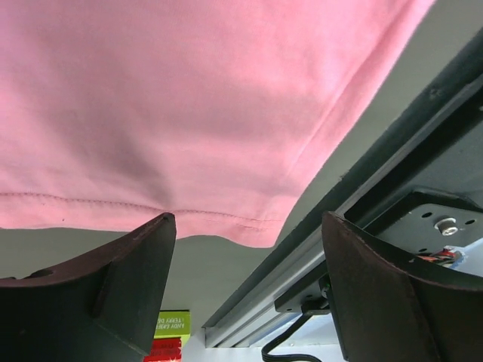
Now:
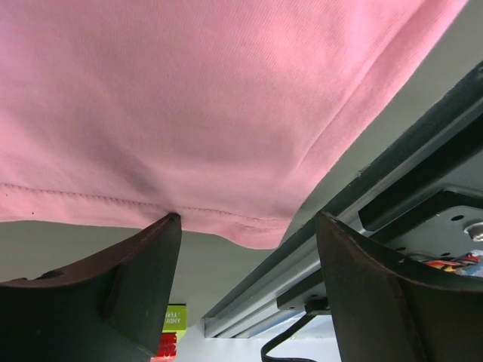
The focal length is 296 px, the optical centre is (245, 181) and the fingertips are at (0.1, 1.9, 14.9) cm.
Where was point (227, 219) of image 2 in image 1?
[228, 220]
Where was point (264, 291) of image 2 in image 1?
[263, 295]
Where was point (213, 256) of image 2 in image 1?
[216, 259]
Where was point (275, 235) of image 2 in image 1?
[271, 235]
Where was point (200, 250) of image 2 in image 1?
[204, 252]
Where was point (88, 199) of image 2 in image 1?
[111, 206]
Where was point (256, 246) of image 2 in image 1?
[254, 244]
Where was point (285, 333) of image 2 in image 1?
[284, 335]
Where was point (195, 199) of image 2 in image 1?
[201, 202]
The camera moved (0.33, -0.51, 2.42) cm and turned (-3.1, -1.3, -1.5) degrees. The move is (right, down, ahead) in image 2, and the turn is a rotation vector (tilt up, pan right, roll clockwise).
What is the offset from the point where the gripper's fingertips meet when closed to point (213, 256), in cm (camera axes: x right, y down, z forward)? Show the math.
Same point in image 1: (216, 259)
Lens distortion: small
With the camera's turn undone = (216, 259) rotated by (3.1, 1.3, 1.5) degrees = (221, 241)
Parallax in y = 241 - 256 = -15 px
Pixels from centre = 241 - 181 = 60 px
Depth = (focal length * move down - pixels from centre * move ahead) / parallax = (296 * (-0.51) - 60 * 2.42) / (-15) = (-150.96 - 145.2) / (-15) = -296.16 / (-15) = 19.7 cm
Right of the camera = (x - centre x) * depth / focal length = (213 - 245) * 19.7 / 296 = -2.1 cm
Down from the camera = (y - centre y) * depth / focal length = (256 - 181) * 19.7 / 296 = 5.0 cm
From the fingertips = (right, down, depth) - fingertips = (-2.1, 5.0, 19.7) - (0.1, 1.9, 14.9) = (-2.2, 3.1, 4.8) cm
Between the fingers? no
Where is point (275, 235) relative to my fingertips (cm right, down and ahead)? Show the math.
Same point in image 1: (271, 235)
Lens distortion: small
With the camera's turn undone = (271, 235) rotated by (3.1, 1.3, 1.5) degrees = (276, 219)
Parallax in y = 219 - 235 = -16 px
Pixels from centre = 219 - 181 = 38 px
Depth = (focal length * move down - pixels from centre * move ahead) / parallax = (296 * (-0.51) - 38 * 2.42) / (-16) = (-150.96 - 91.96) / (-16) = -242.92 / (-16) = 15.2 cm
Right of the camera = (x - centre x) * depth / focal length = (275 - 245) * 15.2 / 296 = 1.5 cm
Down from the camera = (y - centre y) * depth / focal length = (235 - 181) * 15.2 / 296 = 2.8 cm
From the fingertips = (right, down, depth) - fingertips = (1.5, 2.8, 15.2) - (0.1, 1.9, 14.9) = (1.4, 0.9, 0.3) cm
Between the fingers? yes
